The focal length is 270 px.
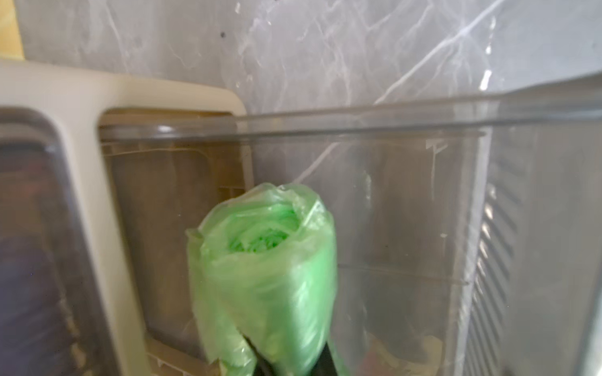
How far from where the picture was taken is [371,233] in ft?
0.425

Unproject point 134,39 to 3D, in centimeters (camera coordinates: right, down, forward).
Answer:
(-10.3, -8.6, 16.4)

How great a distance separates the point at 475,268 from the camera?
11.5 centimetres

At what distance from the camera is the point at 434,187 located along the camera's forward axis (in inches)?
4.54

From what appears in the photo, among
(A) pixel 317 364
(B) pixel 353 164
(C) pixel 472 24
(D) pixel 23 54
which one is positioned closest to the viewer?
(A) pixel 317 364

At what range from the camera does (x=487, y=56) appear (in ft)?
0.330

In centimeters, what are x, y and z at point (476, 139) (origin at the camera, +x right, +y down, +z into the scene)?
(6.6, -1.7, 10.6)

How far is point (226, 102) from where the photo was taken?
0.139 m

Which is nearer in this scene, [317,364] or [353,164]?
[317,364]

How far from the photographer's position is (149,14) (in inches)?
6.11

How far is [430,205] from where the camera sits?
0.384 feet

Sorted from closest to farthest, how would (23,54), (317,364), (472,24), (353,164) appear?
(317,364), (472,24), (353,164), (23,54)

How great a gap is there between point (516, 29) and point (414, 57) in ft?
0.102

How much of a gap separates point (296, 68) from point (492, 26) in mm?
74

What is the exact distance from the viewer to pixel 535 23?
0.309 ft

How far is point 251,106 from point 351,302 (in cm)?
10.9

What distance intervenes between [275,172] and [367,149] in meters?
0.049

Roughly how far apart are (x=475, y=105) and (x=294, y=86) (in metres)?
0.074

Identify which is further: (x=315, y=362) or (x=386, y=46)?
(x=386, y=46)

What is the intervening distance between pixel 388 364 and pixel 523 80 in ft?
0.434

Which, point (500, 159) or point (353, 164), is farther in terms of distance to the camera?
point (353, 164)

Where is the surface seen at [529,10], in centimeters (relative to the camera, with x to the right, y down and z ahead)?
(7.4, -5.4, 9.4)

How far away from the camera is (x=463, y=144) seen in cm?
10.8
